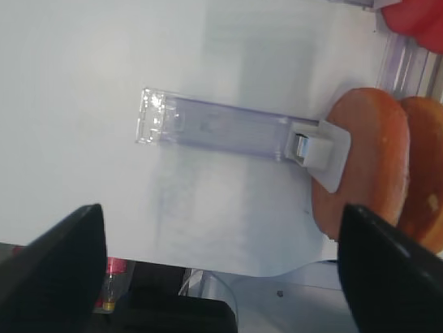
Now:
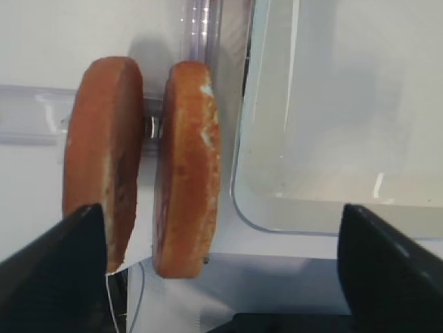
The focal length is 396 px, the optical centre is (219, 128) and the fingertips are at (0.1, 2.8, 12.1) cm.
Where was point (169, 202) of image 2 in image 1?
out of view
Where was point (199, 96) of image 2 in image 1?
out of view
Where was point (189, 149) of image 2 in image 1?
out of view
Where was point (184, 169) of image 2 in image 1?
out of view
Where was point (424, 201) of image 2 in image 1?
out of view
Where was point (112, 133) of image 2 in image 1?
[410, 135]
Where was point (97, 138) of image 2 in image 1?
[402, 138]
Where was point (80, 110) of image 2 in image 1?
[385, 118]
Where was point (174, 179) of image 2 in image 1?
out of view
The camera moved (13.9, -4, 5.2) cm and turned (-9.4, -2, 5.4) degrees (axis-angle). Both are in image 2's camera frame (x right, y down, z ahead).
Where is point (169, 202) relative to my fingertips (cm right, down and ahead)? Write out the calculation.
In image 1: out of view, so can't triangulate
Estimated depth ≈ 14.4 cm
Right of the camera = (x - centre x) * depth / focal length = (169 - 219) * 14.4 / 396 = -1.8 cm
Down from the camera = (y - centre y) * depth / focal length = (202 - 128) * 14.4 / 396 = 2.7 cm
From the fingertips = (right, down, depth) - fingertips = (-1.8, 2.7, 14.4) - (0.1, 2.8, 12.1) = (-1.9, -0.1, 2.3) cm
If I closed now, would that point be between the fingertips? no
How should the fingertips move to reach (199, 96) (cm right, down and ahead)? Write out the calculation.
In image 1: out of view, so can't triangulate
Estimated depth ≈ 15.7 cm
Right of the camera = (x - centre x) * depth / focal length = (199 - 219) * 15.7 / 396 = -0.8 cm
Down from the camera = (y - centre y) * depth / focal length = (96 - 128) * 15.7 / 396 = -1.3 cm
From the fingertips = (right, down, depth) - fingertips = (-0.8, -1.3, 15.7) - (0.1, 2.8, 12.1) = (-0.9, -4.1, 3.6) cm
If I closed now, would that point be between the fingertips? no
